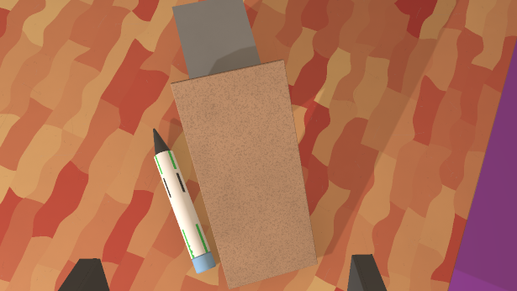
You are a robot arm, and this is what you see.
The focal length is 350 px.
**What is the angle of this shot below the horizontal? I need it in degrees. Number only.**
73

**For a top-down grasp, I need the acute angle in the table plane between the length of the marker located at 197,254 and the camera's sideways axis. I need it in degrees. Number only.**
68

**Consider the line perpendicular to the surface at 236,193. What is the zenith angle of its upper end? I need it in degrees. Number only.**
32

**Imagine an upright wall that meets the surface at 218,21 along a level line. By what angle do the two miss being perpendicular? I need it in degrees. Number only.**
0

